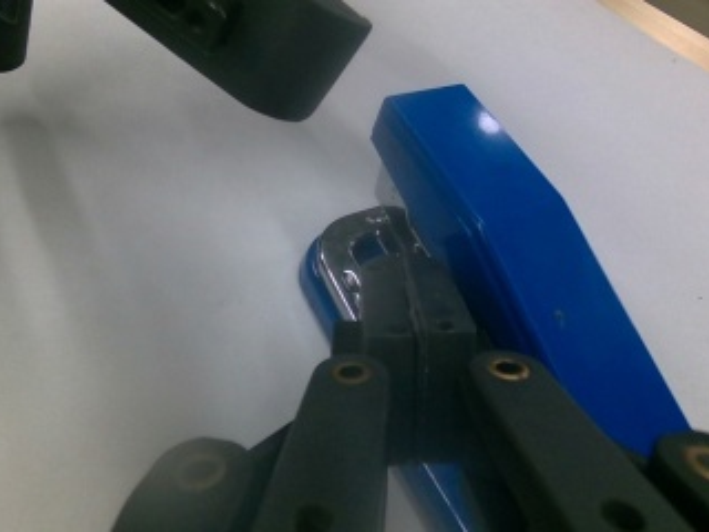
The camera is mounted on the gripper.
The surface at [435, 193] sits 10 centimetres from the camera.
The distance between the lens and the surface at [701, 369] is 14 centimetres.
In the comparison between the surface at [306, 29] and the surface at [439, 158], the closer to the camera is the surface at [306, 29].
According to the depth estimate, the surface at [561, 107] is 22 centimetres from the camera.
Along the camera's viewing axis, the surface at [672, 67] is 26 centimetres out.
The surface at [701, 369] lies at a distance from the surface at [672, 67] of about 19 centimetres.
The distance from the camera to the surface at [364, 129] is 19 centimetres.
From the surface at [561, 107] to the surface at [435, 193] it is 15 centimetres.
